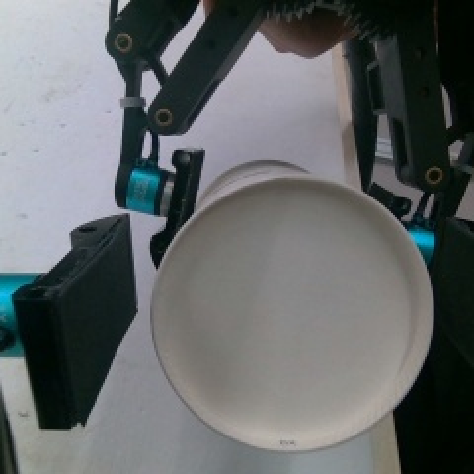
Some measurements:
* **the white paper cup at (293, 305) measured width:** 5.3 cm.
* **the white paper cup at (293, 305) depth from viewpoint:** 8.2 cm.
